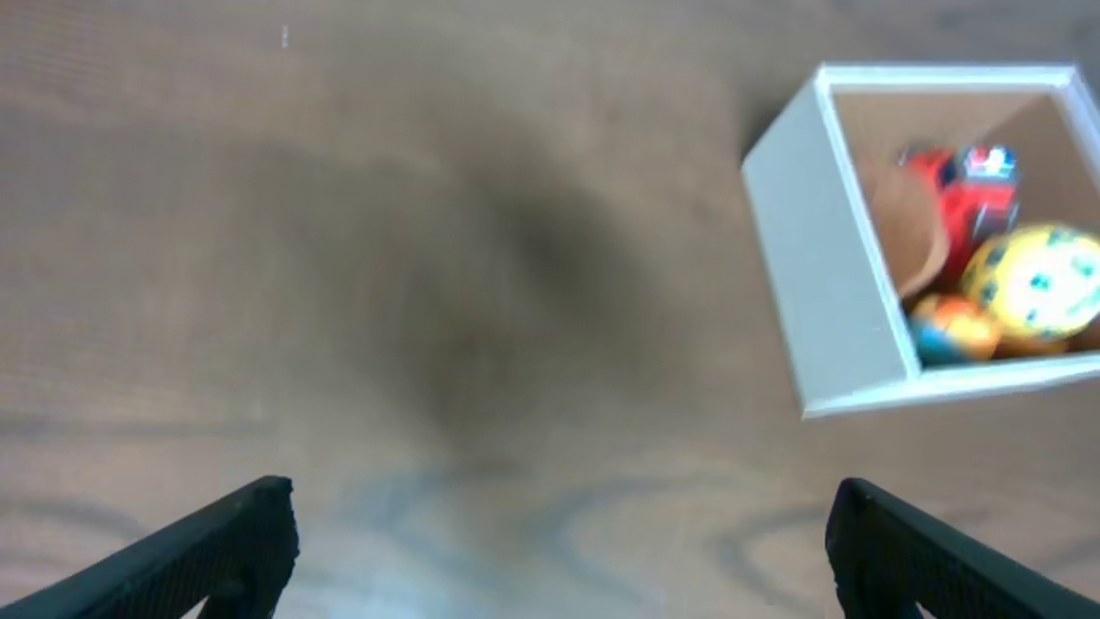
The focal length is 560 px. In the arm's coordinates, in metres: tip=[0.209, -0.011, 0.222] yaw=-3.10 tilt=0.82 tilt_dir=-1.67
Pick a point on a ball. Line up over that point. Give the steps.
Ball: pixel (1028, 281)
Where the gripper would land: (489, 511)
Offset right in the picture: about 0.286 m
Offset up in the picture: about 0.122 m
Picture right, in the arm's axes = (cos(yaw), sin(yaw)) = (cos(-3.10), sin(-3.10)) = (-0.999, -0.042)
Picture up, in the arm's axes = (-sin(yaw), cos(yaw)) = (0.042, -0.999)
Move = offset right * picture right + offset up * picture up = 0.286 * (-0.999, -0.042) + 0.122 * (0.042, -0.999) = (-0.281, -0.134) m
Target = tip + move = (0.209, -0.011) + (-0.281, -0.134) = (-0.072, -0.145) m
Distance to move = sqrt((-0.281)^2 + (-0.134)^2) = 0.311 m
Lined up before moving (within 0.02 m)? 0.311 >= 0.02, so no
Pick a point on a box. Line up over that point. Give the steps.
Box: pixel (872, 109)
Where the gripper would land: (489, 511)
Offset right in the picture: about 0.235 m
Offset up in the picture: about 0.252 m
Picture right, in the arm's axes = (cos(yaw), sin(yaw)) = (cos(-3.10), sin(-3.10)) = (-0.999, -0.042)
Picture up, in the arm's axes = (-sin(yaw), cos(yaw)) = (0.042, -0.999)
Move = offset right * picture right + offset up * picture up = 0.235 * (-0.999, -0.042) + 0.252 * (0.042, -0.999) = (-0.224, -0.262) m
Target = tip + move = (0.209, -0.011) + (-0.224, -0.262) = (-0.015, -0.273) m
Distance to move = sqrt((-0.224)^2 + (-0.262)^2) = 0.345 m
Lined up before moving (within 0.02 m)? 0.345 >= 0.02, so no
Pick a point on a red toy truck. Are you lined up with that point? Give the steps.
Red toy truck: pixel (968, 172)
Where the gripper would land: (489, 511)
Offset right in the picture: about 0.292 m
Offset up in the picture: about 0.207 m
Picture right, in the arm's axes = (cos(yaw), sin(yaw)) = (cos(-3.10), sin(-3.10)) = (-0.999, -0.042)
Picture up, in the arm's axes = (-sin(yaw), cos(yaw)) = (0.042, -0.999)
Move = offset right * picture right + offset up * picture up = 0.292 * (-0.999, -0.042) + 0.207 * (0.042, -0.999) = (-0.283, -0.219) m
Target = tip + move = (0.209, -0.011) + (-0.283, -0.219) = (-0.074, -0.230) m
Distance to move = sqrt((-0.283)^2 + (-0.219)^2) = 0.358 m
Lined up (within 0.02 m)? 0.358 >= 0.02, so no
